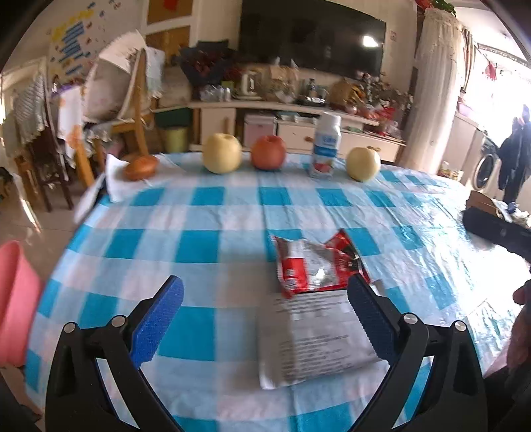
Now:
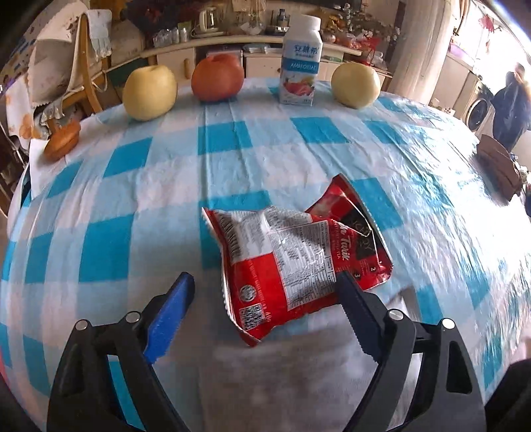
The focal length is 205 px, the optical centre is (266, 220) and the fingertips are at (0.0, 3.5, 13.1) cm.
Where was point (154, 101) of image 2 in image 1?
[228, 163]
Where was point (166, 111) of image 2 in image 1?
[232, 170]
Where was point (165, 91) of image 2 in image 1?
[235, 156]
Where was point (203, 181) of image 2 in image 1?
[264, 220]
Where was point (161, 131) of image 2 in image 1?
[231, 184]
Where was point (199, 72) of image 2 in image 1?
[256, 147]
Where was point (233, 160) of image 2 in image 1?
[281, 211]
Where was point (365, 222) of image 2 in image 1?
[354, 253]
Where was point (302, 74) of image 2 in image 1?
[325, 158]
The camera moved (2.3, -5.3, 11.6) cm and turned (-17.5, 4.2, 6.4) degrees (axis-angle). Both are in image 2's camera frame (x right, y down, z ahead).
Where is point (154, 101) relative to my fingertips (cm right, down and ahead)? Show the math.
Same point in image 1: (228, 163)
Lens distortion: too large to triangulate
Estimated depth ≈ 19.3 cm
Right of the camera ≈ -13.9 cm
Down from the camera ≈ -14.5 cm
Offset = (right, down, depth) − fingertips = (-13.9, -14.5, 19.3) − (0.0, 3.5, 13.1) = (-13.9, -18.0, 6.2) cm
Between the fingers? no
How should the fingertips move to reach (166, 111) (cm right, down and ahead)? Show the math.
Same point in image 1: (232, 170)
Lens distortion: too large to triangulate
Estimated depth ≈ 22.4 cm
Right of the camera ≈ -13.6 cm
Down from the camera ≈ -14.6 cm
Offset = (right, down, depth) − fingertips = (-13.6, -14.6, 22.4) − (0.0, 3.5, 13.1) = (-13.6, -18.1, 9.3) cm
Between the fingers? no
